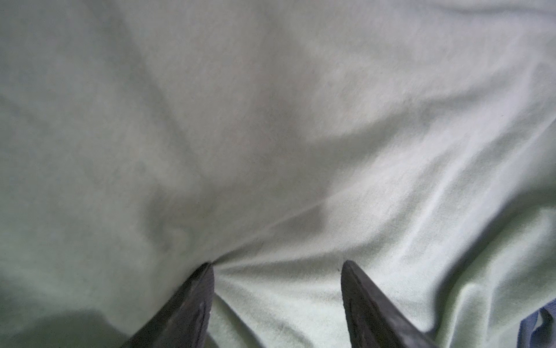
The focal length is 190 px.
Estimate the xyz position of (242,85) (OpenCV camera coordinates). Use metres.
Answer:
(-0.016, -0.035, 0.089)

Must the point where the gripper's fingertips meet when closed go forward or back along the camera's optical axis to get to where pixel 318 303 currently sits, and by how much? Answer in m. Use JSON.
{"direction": "forward", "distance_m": 0.033}

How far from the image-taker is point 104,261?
0.276ft

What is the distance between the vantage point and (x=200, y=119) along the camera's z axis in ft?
0.285

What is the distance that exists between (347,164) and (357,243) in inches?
2.01

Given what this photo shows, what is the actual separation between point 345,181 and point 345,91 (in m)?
0.047

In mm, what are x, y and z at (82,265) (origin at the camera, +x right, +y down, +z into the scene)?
(-82, 39, 82)

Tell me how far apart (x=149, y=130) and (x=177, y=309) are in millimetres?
65

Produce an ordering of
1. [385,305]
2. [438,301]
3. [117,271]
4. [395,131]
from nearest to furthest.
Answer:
[385,305] < [117,271] < [395,131] < [438,301]

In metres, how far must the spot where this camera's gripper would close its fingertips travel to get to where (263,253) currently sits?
0.017

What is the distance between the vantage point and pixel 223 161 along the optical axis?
0.093 m

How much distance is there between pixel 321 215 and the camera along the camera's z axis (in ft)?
0.380

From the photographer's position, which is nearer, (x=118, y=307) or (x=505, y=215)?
(x=118, y=307)

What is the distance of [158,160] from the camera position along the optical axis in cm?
8.4

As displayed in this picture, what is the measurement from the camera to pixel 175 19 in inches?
3.06

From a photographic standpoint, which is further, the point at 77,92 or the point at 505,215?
the point at 505,215

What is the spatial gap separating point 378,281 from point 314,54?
142 mm

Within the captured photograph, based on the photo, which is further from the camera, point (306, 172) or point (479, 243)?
point (479, 243)

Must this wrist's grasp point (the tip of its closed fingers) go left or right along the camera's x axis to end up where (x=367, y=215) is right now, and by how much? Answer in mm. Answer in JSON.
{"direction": "right", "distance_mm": 58}

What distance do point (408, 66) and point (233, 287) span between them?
150mm

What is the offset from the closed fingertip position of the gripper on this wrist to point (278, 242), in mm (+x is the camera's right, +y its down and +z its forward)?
(1, -11, 16)

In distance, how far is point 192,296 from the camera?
0.244 ft

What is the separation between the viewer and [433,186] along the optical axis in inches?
5.16

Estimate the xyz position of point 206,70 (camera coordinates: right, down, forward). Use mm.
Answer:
(-31, -39, 84)

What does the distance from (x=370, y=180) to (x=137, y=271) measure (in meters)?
0.129

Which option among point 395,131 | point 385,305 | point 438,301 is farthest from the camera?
point 438,301

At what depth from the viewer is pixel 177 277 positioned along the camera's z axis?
0.312 ft
